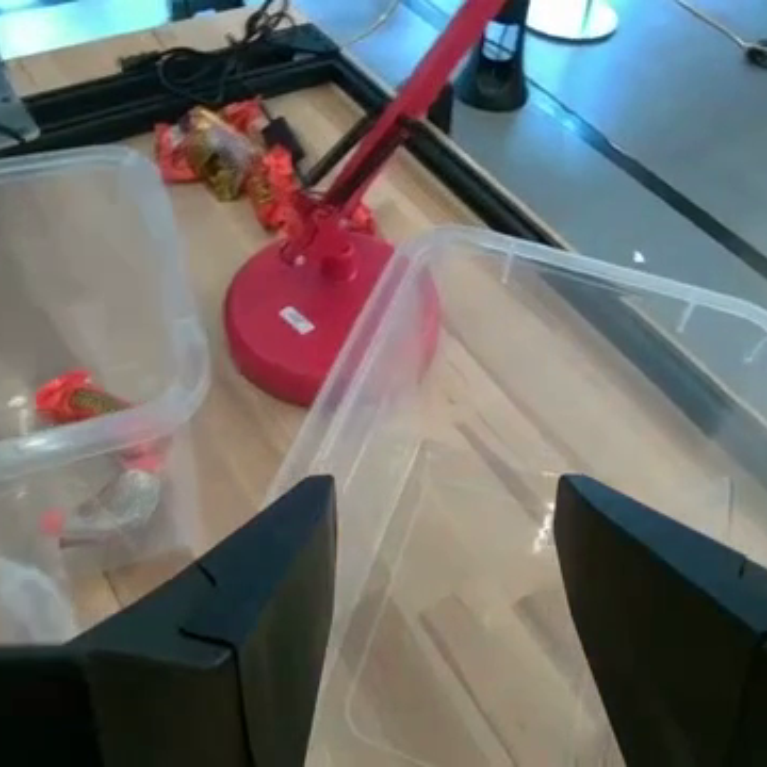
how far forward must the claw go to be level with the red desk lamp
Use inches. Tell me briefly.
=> Approximately 14.8 inches.
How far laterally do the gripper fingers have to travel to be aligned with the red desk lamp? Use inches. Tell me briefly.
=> For the red desk lamp: 2.8 inches left.
